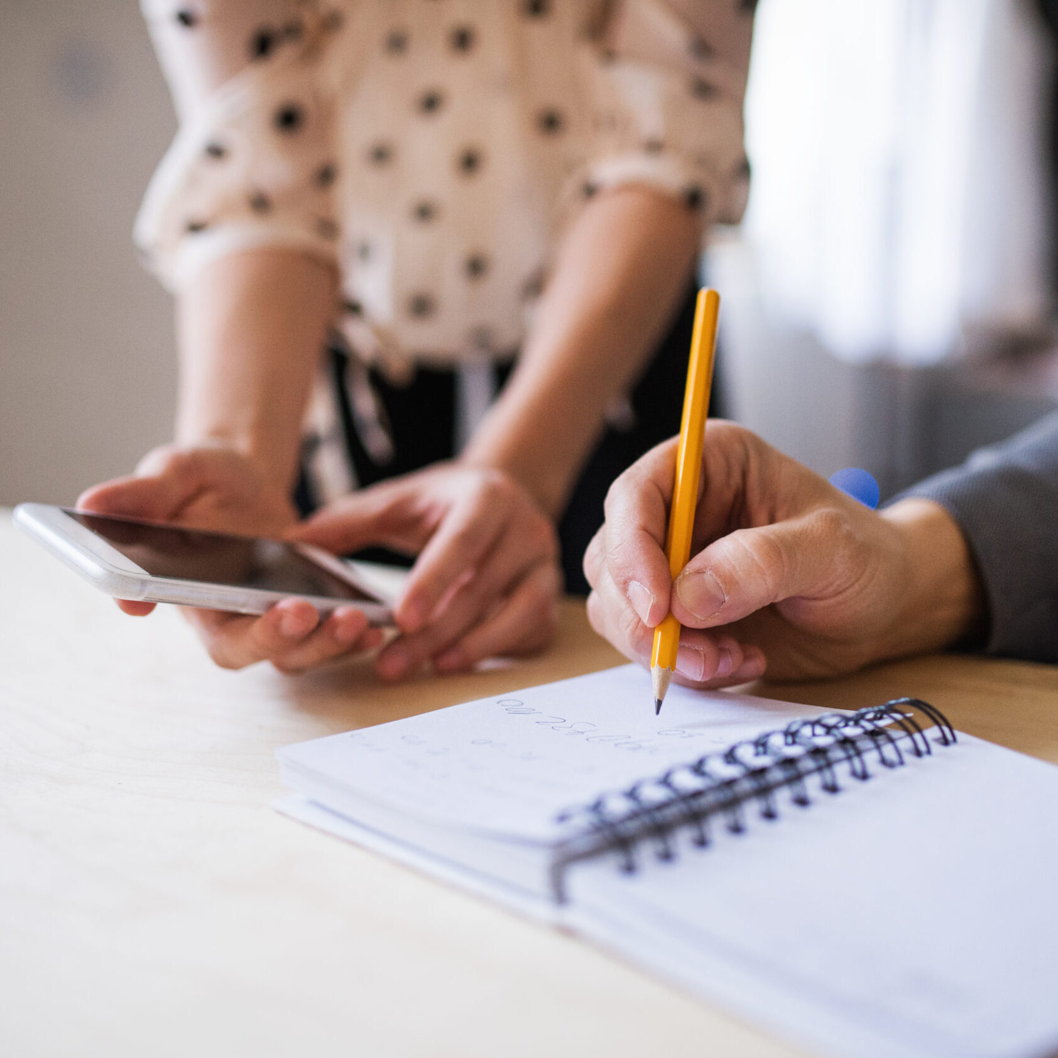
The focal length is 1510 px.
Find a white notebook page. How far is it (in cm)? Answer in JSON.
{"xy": [533, 750], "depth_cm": 50.7}
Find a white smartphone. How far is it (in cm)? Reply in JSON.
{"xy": [201, 564], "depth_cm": 62.4}
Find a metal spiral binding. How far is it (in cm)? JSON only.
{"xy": [745, 781], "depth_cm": 47.5}
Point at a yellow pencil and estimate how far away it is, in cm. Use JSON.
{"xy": [686, 479], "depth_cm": 56.3}
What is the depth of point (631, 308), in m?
0.918
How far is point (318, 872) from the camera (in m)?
0.470
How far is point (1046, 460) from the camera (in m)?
0.686
